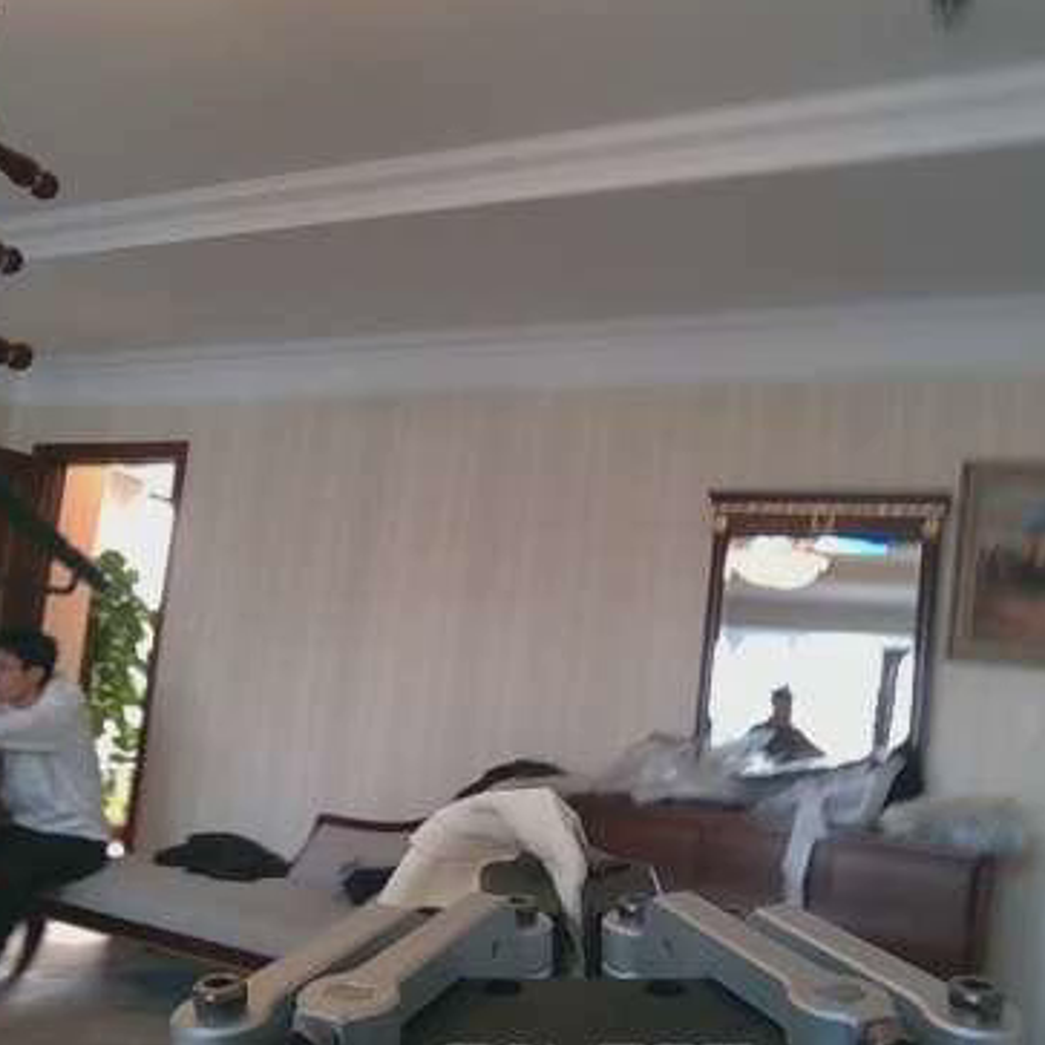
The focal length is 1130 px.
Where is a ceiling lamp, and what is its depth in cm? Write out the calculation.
Location: (775, 562)
Edge pixels: (729, 562), (827, 562)
Apparent span = 827 - 729 = 98 px
Real span ≈ 31.0 cm
Distance from the camera = focal length * real span / apparent span = 1130 * 31.0 / 98 = 357.4 cm
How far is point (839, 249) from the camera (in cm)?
323.5
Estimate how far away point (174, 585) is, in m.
4.860
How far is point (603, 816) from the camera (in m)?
3.332
